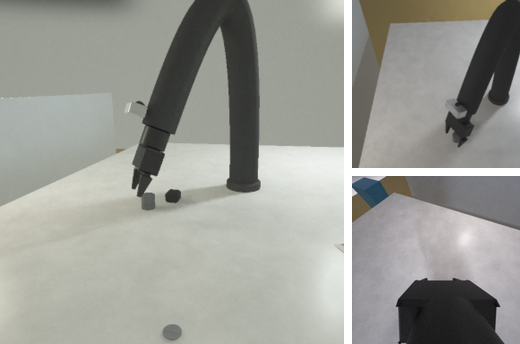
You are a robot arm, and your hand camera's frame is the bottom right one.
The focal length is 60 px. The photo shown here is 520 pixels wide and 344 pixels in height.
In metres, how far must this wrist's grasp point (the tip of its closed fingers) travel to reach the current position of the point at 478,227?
0.282

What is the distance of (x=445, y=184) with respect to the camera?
36.5 cm

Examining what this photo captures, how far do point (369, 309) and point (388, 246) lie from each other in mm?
229

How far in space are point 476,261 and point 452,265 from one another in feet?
0.274

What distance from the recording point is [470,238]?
24.3 centimetres

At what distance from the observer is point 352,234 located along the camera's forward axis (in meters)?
0.311

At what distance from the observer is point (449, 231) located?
264mm

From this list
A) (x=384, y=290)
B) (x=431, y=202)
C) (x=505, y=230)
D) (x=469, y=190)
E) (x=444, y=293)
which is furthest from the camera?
(x=431, y=202)

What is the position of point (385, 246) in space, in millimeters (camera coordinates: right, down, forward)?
(-225, -60, 264)

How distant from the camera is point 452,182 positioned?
0.340 metres

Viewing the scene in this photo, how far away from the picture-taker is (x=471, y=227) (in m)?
0.263

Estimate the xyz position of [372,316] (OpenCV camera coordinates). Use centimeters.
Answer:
(-19.0, 16.9, 17.7)

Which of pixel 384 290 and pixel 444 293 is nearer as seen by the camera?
pixel 444 293

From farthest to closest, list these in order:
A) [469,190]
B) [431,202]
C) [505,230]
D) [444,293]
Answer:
[431,202] > [469,190] > [505,230] > [444,293]

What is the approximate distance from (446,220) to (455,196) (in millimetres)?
247

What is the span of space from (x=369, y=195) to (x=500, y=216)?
1.390 metres

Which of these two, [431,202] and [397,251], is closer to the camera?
[397,251]

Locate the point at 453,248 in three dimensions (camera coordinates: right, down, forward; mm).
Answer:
(69, -43, 233)

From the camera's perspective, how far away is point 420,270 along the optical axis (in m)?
0.214

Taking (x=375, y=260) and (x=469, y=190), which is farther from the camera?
(x=469, y=190)

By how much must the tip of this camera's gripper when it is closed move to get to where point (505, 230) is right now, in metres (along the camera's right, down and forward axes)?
(0.275, -0.172, 0.087)

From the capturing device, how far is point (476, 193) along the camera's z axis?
326mm

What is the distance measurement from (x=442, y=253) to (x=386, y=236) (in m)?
0.285

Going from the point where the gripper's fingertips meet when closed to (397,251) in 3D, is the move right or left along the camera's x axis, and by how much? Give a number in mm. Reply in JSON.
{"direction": "left", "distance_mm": 174}

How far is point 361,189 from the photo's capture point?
72.7cm

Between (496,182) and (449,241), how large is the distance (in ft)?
1.146

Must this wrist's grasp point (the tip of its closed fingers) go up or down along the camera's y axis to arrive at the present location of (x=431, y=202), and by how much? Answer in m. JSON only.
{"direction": "up", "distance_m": 0.542}
